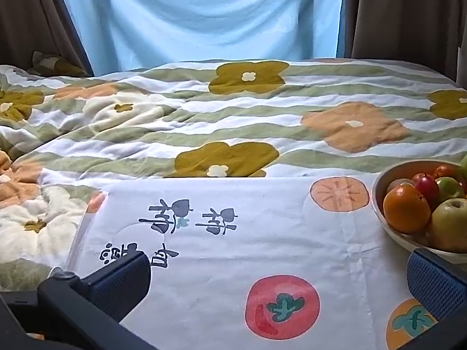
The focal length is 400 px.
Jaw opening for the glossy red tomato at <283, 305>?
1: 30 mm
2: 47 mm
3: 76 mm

3

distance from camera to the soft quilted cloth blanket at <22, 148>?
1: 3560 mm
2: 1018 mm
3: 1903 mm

2

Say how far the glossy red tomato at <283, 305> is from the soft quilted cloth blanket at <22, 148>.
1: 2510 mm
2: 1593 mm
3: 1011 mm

3

